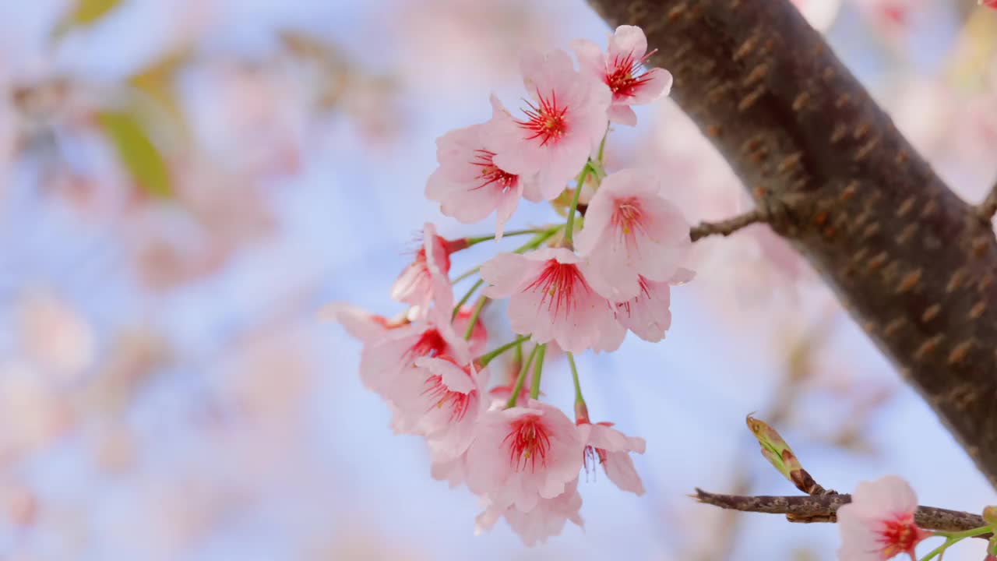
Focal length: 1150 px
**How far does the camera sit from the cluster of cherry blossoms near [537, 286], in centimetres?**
I'd say 26.2 centimetres.

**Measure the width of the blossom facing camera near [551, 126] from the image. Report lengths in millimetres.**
Around 32 millimetres, I'd say.

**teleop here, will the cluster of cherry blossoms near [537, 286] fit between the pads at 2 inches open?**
no

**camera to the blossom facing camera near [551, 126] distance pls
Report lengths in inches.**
It's about 9.9 inches away.

